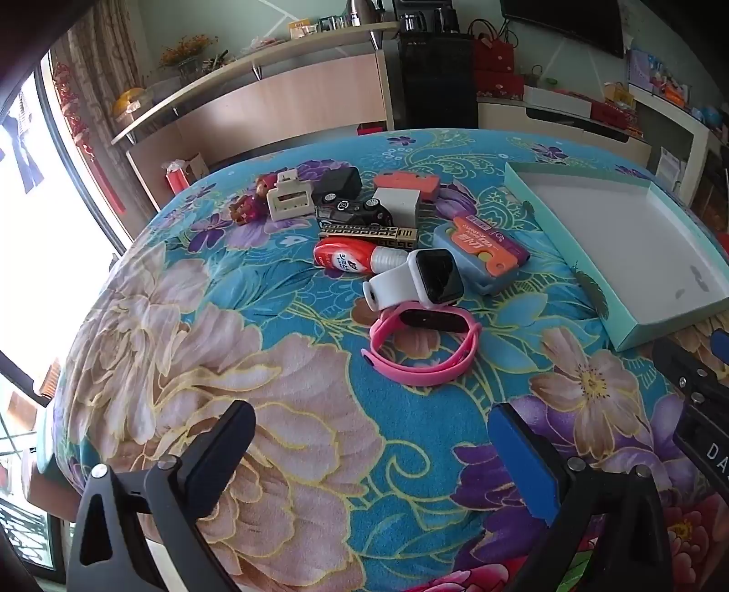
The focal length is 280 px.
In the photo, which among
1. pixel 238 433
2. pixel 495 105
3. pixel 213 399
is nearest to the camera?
pixel 238 433

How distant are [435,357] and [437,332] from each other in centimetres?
1.8

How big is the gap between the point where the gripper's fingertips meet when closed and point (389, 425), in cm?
2.4

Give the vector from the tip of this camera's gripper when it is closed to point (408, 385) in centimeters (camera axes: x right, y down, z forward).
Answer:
(2.1, 0.1, 2.1)

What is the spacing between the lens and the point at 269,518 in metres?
0.115

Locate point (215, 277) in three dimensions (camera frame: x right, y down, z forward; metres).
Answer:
(-0.150, -0.043, 0.240)

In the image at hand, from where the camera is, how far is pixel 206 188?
1.355ft

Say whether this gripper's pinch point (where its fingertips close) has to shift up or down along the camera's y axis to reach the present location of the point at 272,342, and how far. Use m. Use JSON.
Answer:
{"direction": "up", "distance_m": 0.020}

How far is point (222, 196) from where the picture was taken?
36.6cm

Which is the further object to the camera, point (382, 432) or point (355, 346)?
point (355, 346)

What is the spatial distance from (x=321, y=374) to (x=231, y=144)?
1694 millimetres

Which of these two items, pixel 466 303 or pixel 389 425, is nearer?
pixel 389 425

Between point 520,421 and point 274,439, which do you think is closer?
point 520,421

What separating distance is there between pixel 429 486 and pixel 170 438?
0.174m

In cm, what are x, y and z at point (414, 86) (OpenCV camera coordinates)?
(19.6, -104.0, 90.2)

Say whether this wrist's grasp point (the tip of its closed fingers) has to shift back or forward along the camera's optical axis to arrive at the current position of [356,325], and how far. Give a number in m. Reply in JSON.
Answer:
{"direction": "forward", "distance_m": 0.050}

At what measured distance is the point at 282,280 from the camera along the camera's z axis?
0.218 metres

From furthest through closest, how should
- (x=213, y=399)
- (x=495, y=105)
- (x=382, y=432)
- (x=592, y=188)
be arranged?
1. (x=495, y=105)
2. (x=592, y=188)
3. (x=213, y=399)
4. (x=382, y=432)

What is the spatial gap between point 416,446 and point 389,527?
44 mm

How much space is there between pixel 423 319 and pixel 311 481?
11.2cm

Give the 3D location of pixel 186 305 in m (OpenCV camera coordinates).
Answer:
(-0.173, -0.015, 0.222)

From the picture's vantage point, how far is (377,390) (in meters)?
0.153

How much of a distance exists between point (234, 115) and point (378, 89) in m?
0.789

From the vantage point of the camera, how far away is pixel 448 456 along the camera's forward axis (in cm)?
12.4

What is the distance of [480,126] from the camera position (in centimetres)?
104.0

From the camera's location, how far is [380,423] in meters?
0.141

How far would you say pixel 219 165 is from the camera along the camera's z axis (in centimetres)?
131.2
